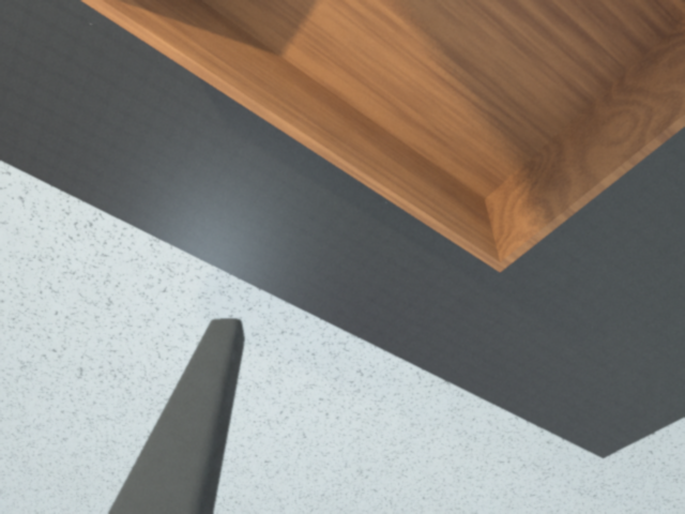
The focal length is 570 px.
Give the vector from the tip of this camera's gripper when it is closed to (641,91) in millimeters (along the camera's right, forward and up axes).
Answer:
(153, 217, 115)

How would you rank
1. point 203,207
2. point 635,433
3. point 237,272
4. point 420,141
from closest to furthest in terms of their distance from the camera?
point 420,141, point 203,207, point 237,272, point 635,433

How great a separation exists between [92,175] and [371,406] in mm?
1631

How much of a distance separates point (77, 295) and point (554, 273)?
151.2 centimetres

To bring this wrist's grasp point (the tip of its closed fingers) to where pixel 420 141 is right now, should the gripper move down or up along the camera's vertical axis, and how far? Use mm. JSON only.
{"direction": "up", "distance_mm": 97}

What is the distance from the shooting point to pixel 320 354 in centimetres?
177.3

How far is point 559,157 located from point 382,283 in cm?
18.5

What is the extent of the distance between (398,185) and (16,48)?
0.882 ft

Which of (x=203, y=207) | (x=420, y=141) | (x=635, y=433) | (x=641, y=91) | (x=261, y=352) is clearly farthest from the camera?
(x=261, y=352)

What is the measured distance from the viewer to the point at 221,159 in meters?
0.423

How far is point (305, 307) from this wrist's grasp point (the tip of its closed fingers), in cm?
40.4

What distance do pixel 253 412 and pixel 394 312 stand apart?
1.599m

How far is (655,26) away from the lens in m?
0.344

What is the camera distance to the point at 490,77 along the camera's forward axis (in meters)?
0.369

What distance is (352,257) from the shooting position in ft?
1.573

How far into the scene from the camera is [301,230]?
463 mm

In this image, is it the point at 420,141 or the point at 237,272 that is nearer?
the point at 420,141

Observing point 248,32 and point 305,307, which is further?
point 305,307

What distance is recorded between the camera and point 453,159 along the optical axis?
1.345ft

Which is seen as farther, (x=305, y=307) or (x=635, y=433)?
(x=635, y=433)

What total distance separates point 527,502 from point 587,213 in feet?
7.276

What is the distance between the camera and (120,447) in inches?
86.15

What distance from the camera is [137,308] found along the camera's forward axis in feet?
5.501

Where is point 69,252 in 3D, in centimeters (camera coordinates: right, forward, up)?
(-74.5, 154.3, 1.3)

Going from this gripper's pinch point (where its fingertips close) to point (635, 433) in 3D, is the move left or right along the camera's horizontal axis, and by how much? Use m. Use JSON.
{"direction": "right", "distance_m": 0.296}

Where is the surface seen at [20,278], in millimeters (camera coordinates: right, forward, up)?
(-920, 1619, -63)

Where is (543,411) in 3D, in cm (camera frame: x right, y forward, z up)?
(21.5, 60.7, -16.6)
